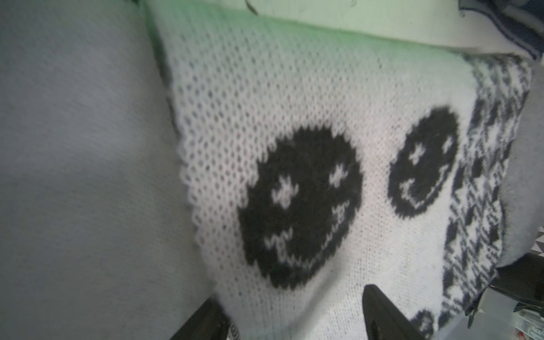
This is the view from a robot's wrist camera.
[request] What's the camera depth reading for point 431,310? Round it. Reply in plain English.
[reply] Its depth is about 18 centimeters.
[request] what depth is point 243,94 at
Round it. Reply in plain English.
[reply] 6 centimeters from the camera.
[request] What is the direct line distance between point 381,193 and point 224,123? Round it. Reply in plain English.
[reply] ~9 centimeters
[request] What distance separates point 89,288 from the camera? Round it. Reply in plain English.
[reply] 7 centimeters.
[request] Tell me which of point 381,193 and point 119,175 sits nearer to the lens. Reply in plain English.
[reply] That would be point 119,175.
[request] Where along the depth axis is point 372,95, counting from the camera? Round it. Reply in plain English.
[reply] About 9 centimeters from the camera.
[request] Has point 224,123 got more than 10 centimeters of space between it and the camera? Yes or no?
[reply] No
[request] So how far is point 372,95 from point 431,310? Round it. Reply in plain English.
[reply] Around 20 centimeters.
